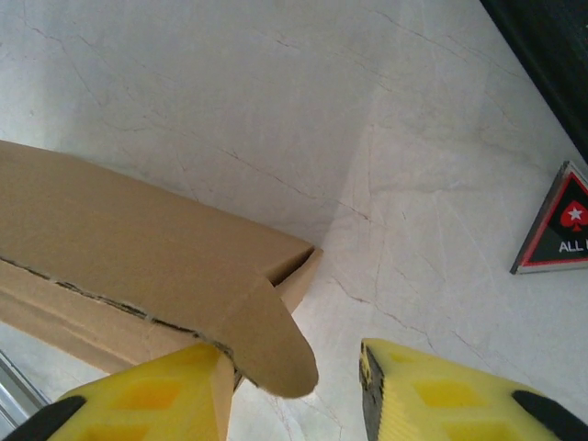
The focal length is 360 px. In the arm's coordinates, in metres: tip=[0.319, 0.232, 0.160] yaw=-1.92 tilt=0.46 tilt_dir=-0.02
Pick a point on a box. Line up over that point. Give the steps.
Box: at (121, 271)
Going straight down, the gripper lands at: (330, 269)
Gap right in the picture: about -0.046 m
Gap up in the picture: about 0.022 m
Picture right, in the arm's axes = (cos(yaw), sin(yaw)) = (cos(-1.92), sin(-1.92)) = (-0.342, -0.940)
Picture up, in the arm's axes = (-sin(yaw), cos(yaw)) = (0.940, -0.342)
Move = gap right * picture right + gap up * picture up = -0.046 * (-0.342, -0.940) + 0.022 * (0.940, -0.342) = (0.036, 0.036) m
Goal = tip + move = (0.319, 0.232) + (0.036, 0.036) = (0.355, 0.268) m
Length of the move = sqrt(0.036^2 + 0.036^2) = 0.051 m
Lined up before the move (within 0.02 m)? 0.051 >= 0.02, so no
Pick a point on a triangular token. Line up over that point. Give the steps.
Triangular token: at (556, 243)
Going straight down, the gripper lands at: (330, 269)
Gap right in the picture: about 0.129 m
Gap up in the picture: about 0.018 m
Picture right, in the arm's axes = (cos(yaw), sin(yaw)) = (cos(-1.92), sin(-1.92)) = (-0.342, -0.940)
Picture up, in the arm's axes = (-sin(yaw), cos(yaw)) = (0.940, -0.342)
Move = gap right * picture right + gap up * picture up = 0.129 * (-0.342, -0.940) + 0.018 * (0.940, -0.342) = (-0.027, -0.127) m
Goal = tip + move = (0.319, 0.232) + (-0.027, -0.127) = (0.292, 0.105) m
Length of the move = sqrt((-0.027)^2 + (-0.127)^2) = 0.130 m
Lined up before the move (within 0.02 m)? 0.130 >= 0.02, so no
